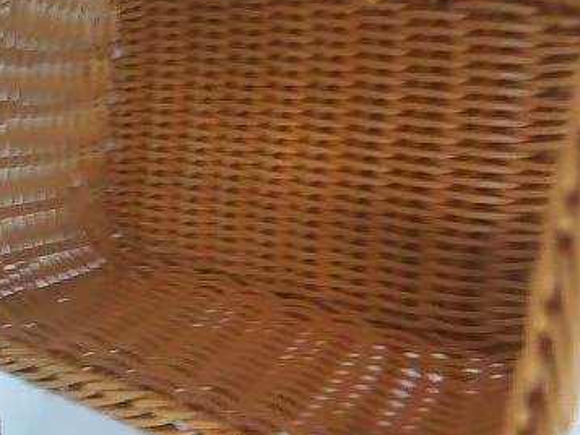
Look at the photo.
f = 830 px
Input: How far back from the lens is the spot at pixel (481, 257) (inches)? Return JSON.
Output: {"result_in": 11.2}
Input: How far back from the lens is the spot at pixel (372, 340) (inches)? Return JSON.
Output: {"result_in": 11.9}
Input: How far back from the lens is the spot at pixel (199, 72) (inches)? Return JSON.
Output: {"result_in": 13.8}
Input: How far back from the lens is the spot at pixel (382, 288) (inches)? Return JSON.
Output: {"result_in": 12.1}
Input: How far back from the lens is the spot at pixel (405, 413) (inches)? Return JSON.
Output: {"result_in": 10.4}
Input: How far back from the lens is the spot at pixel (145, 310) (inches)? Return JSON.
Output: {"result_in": 13.2}
